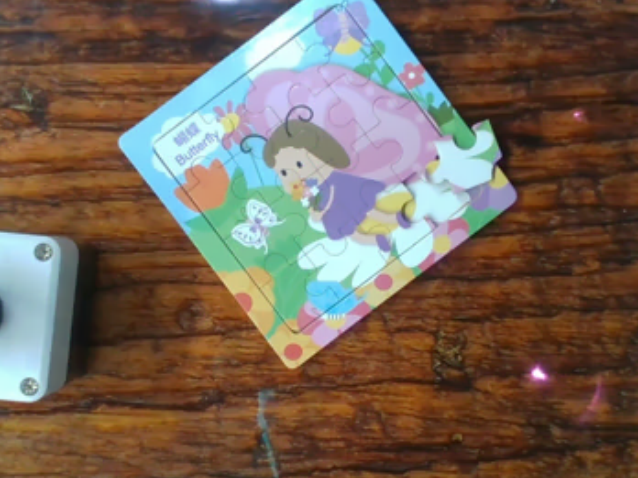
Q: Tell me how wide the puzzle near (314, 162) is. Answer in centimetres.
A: ~14.3 cm
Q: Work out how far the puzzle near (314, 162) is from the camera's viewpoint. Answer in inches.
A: ~16.2 in
